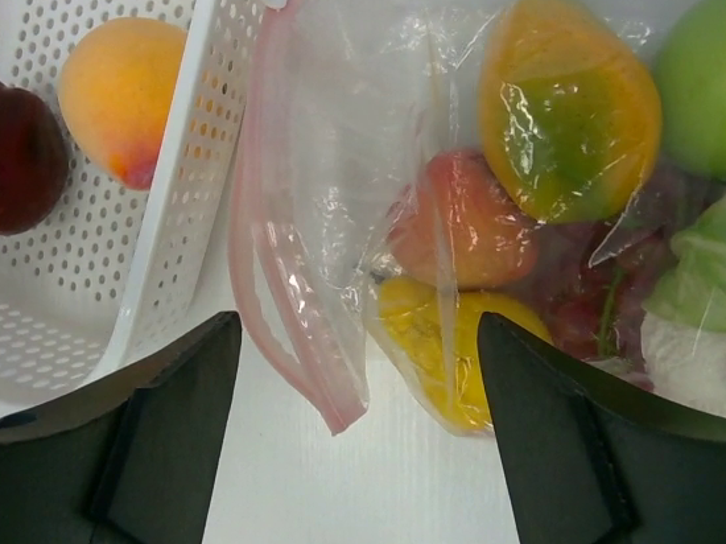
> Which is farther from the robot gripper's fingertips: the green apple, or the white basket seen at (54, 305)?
white basket
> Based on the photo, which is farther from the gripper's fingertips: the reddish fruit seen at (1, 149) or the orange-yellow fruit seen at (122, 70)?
reddish fruit
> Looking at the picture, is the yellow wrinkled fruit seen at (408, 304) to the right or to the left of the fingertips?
right
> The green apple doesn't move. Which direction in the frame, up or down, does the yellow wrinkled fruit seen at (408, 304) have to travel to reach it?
up
